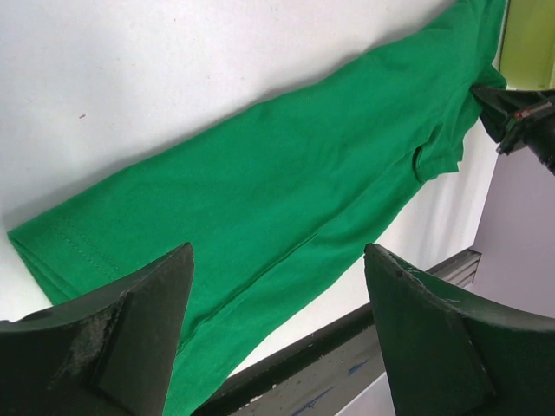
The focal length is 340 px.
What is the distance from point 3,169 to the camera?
149mm

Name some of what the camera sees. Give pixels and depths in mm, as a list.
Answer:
- cloth (286,173): 270 mm

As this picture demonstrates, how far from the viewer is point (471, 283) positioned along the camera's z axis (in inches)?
32.68

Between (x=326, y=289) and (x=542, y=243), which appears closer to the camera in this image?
(x=326, y=289)

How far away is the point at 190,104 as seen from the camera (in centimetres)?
20.2

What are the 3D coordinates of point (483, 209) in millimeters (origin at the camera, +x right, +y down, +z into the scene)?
(481, -4, 797)

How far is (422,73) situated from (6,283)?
375 mm

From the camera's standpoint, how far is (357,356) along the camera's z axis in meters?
0.470

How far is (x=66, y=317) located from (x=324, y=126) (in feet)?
0.809

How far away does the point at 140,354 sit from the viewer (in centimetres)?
9.4

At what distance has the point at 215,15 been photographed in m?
0.198

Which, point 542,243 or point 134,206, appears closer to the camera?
point 134,206

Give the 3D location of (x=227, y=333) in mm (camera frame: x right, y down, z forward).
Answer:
(-42, 98, 271)

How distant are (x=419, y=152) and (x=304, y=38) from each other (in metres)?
0.222

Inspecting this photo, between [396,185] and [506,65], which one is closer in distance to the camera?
[396,185]

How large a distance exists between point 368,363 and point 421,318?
46.9 cm

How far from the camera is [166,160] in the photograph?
0.200 m

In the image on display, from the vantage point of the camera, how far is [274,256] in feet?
0.936
